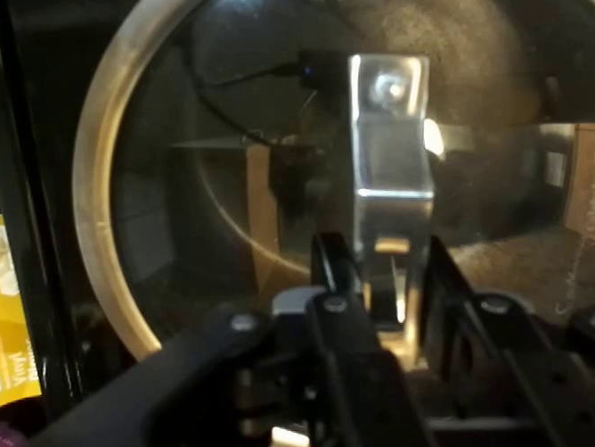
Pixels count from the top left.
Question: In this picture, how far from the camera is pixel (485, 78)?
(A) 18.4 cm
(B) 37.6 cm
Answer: A

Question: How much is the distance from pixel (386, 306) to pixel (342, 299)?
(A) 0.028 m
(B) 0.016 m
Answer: A

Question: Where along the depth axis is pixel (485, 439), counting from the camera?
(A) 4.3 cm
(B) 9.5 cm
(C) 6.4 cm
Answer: B

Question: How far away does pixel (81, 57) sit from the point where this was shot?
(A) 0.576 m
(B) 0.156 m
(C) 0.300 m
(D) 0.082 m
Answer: C

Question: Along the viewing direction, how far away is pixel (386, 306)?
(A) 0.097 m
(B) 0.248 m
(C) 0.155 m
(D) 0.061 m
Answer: C

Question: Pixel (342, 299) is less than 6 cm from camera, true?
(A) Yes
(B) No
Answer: B

